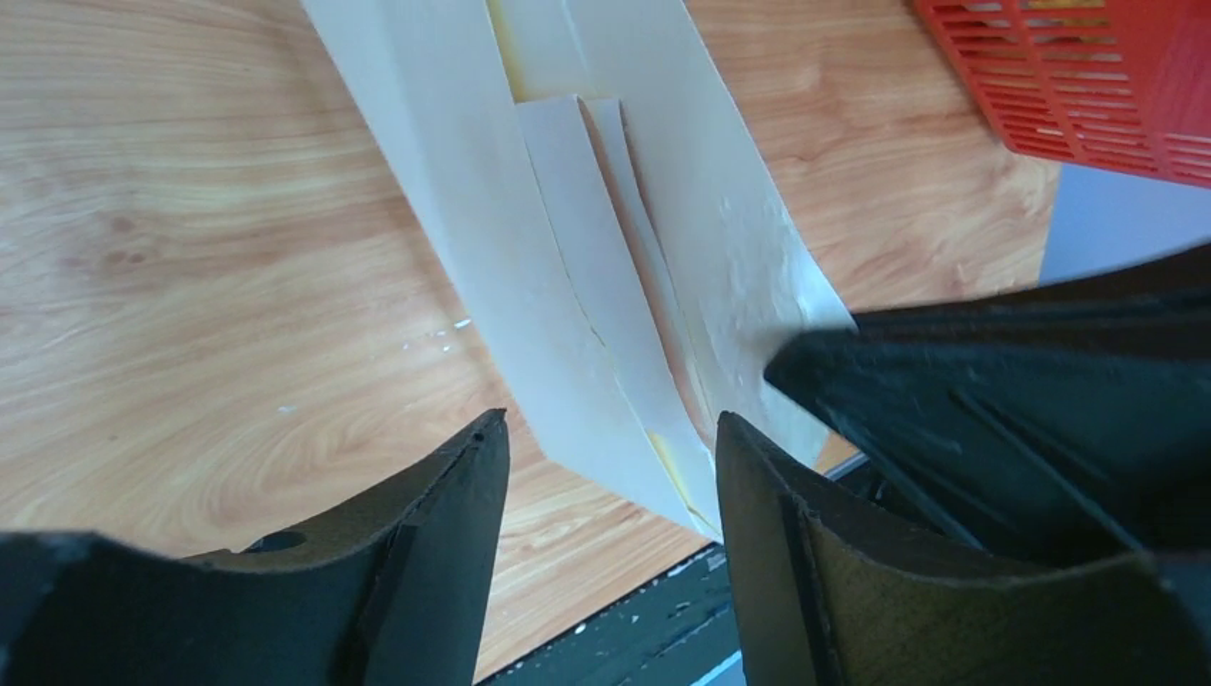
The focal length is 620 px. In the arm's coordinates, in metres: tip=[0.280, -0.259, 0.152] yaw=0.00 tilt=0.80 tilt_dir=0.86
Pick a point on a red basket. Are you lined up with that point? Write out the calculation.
Red basket: at (1087, 70)
Where the gripper would land if it went straight down: (422, 298)
Offset right in the picture ≈ 0.364 m
Offset up in the picture ≈ 0.109 m
Picture right, in the arm's axes = (cos(yaw), sin(yaw)) = (cos(0.00), sin(0.00)) = (1.000, 0.000)
Picture up, in the arm's axes = (-sin(yaw), cos(yaw)) = (0.000, 1.000)
Move = offset right · picture right + offset up · picture up = 0.364 · (1.000, 0.000) + 0.109 · (0.000, 1.000) = (0.364, 0.109) m
Goal = tip + move = (0.280, -0.259) + (0.364, 0.109) = (0.644, -0.150) m
Distance to move = √(0.364² + 0.109²) = 0.380 m
Lined up (within 0.02 m)? 0.380 ≥ 0.02, so no
